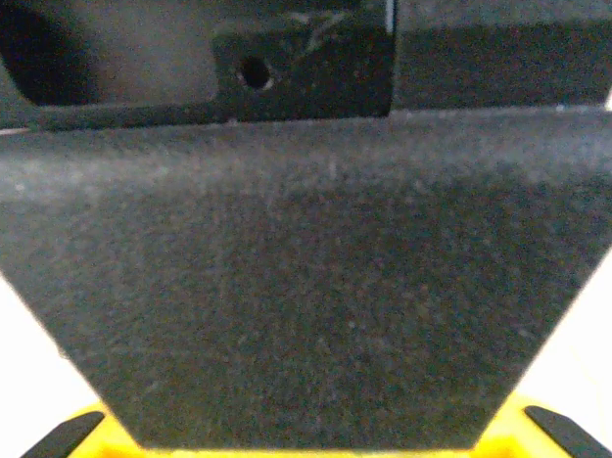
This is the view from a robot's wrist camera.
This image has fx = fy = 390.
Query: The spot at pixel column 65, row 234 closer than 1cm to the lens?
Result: No.
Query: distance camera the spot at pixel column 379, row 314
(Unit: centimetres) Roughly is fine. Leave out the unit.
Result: 4
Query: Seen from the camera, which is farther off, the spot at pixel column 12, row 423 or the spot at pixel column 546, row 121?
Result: spot at pixel column 12, row 423
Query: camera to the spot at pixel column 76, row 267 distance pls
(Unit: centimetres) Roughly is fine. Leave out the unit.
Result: 4
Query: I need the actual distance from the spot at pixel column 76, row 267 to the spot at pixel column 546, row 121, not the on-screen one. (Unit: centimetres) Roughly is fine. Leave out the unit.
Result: 4
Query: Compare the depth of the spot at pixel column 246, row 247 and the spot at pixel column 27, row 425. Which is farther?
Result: spot at pixel column 27, row 425
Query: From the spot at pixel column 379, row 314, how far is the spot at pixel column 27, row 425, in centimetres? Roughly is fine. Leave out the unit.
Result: 31
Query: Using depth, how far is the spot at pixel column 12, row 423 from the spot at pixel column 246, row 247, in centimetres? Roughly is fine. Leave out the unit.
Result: 32
